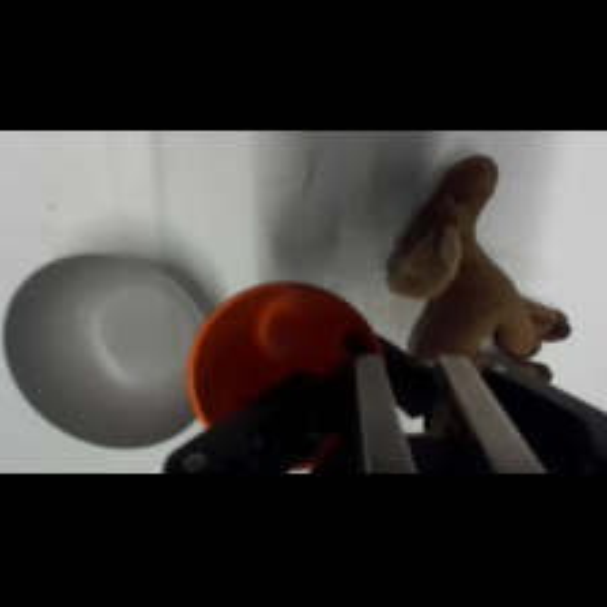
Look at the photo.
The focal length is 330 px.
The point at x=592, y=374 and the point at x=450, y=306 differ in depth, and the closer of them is the point at x=450, y=306.
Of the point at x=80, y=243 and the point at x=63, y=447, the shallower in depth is the point at x=80, y=243.
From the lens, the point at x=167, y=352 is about 0.332 metres away.
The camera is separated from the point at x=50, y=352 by 0.301 metres.
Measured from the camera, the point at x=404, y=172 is 0.289 metres away.
